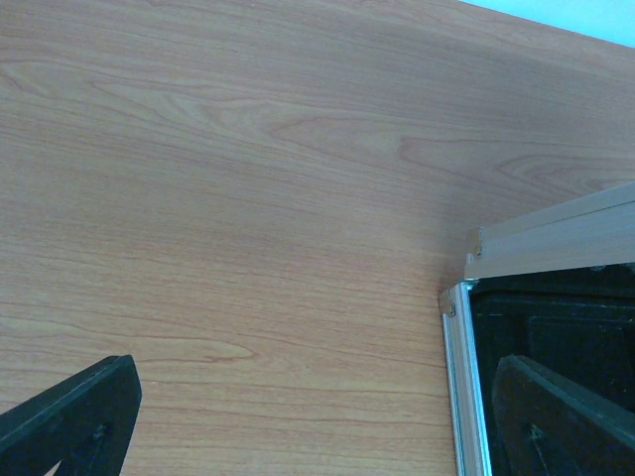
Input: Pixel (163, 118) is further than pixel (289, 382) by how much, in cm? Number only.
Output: 4.5
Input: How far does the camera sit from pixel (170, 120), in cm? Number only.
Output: 28.7
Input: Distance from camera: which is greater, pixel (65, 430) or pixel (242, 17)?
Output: pixel (242, 17)
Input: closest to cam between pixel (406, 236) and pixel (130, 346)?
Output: pixel (130, 346)
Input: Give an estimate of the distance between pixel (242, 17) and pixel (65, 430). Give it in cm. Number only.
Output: 35.2
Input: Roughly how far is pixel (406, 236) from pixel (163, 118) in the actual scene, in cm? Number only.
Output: 20.2
